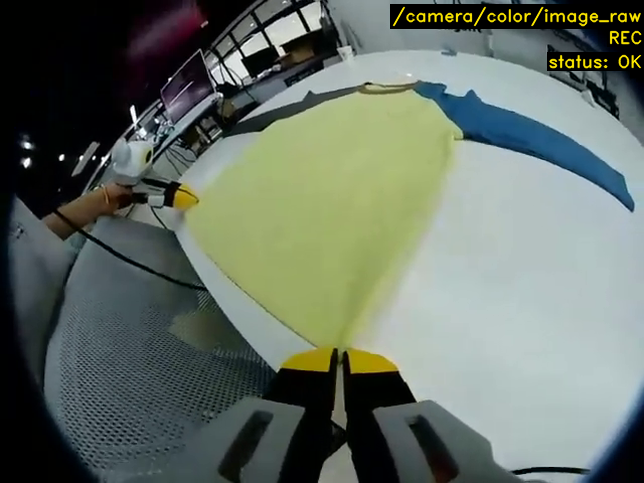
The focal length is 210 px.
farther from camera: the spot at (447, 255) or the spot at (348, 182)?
The spot at (348, 182).

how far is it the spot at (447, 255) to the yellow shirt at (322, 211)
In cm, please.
About 11.2cm.

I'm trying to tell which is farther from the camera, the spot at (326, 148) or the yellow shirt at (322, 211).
The spot at (326, 148).

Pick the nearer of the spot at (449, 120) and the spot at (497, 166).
The spot at (497, 166).

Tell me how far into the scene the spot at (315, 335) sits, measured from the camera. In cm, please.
About 13.5cm.

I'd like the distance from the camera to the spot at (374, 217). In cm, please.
About 16.5cm.

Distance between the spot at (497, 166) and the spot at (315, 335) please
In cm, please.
About 22.2cm.

